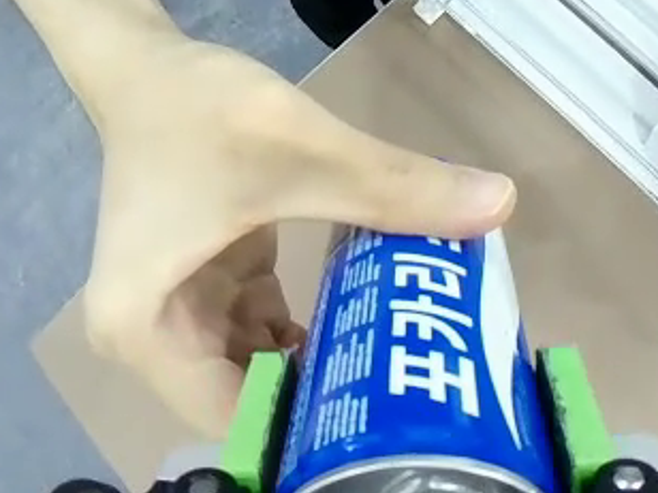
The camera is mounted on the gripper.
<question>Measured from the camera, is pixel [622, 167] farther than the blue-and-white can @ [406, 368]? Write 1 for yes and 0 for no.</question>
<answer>1</answer>
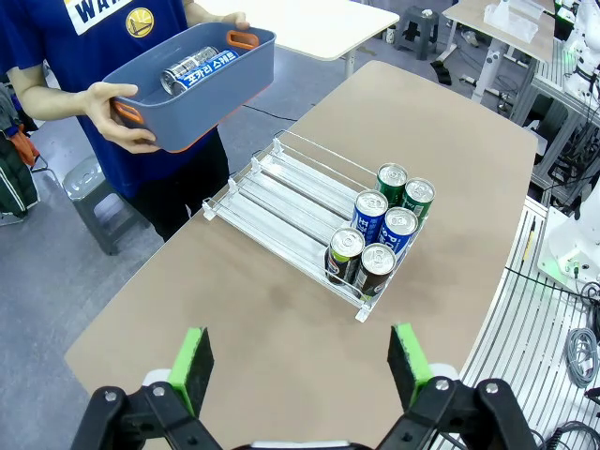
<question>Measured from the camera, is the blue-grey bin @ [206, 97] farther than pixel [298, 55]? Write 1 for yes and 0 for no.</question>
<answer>0</answer>
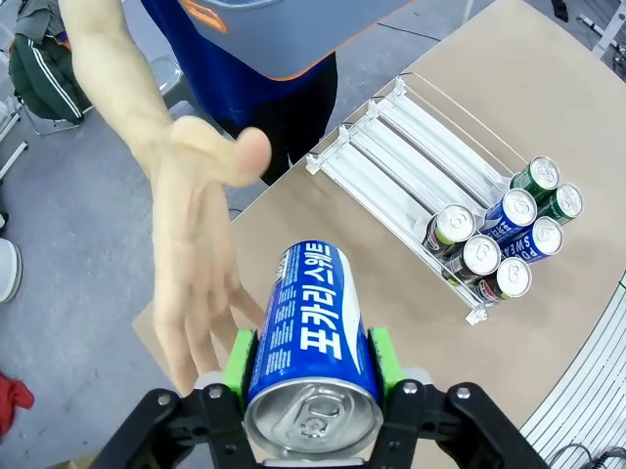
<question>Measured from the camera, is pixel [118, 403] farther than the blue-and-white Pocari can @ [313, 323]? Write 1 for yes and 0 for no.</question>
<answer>1</answer>
